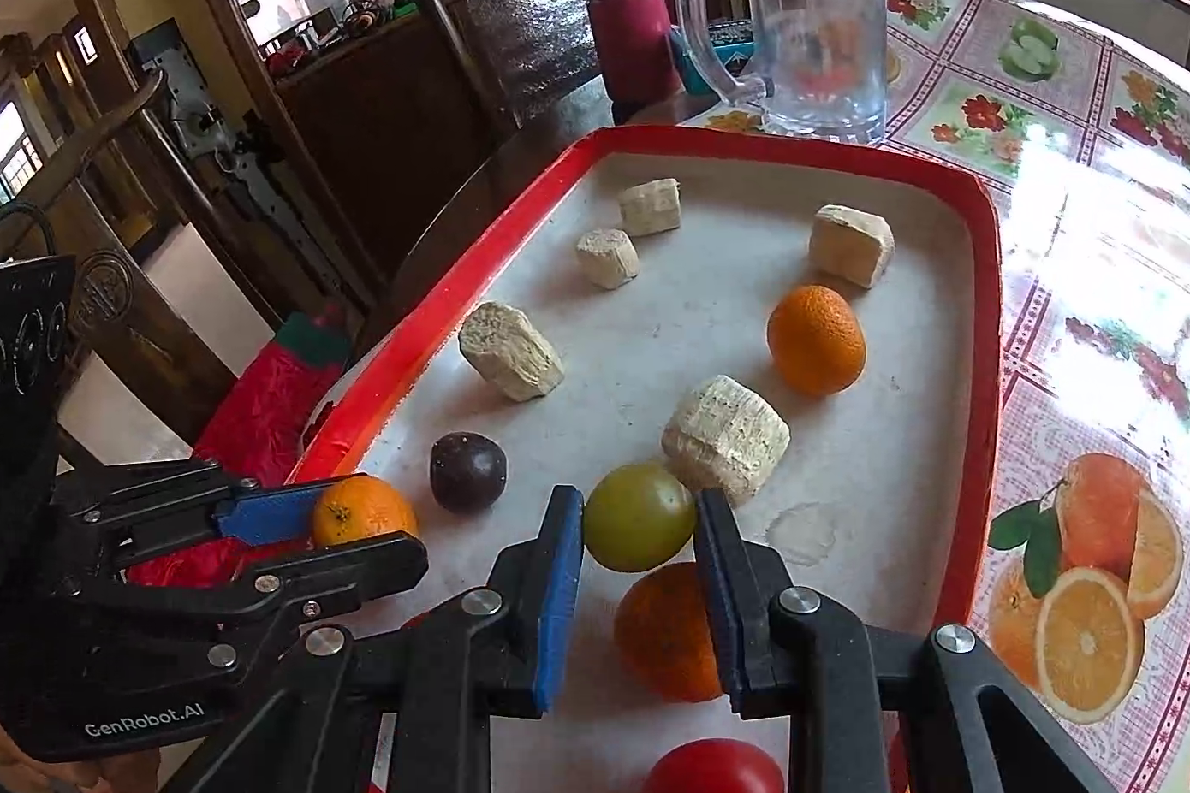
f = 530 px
Q1. Does the green fruit at (642, 512) measure less than 0.67 inches from side to side?
A1. no

Q2. Depth comparison between the green fruit at (642, 512) and the orange at (818, 346): which is farther?
A2. the orange

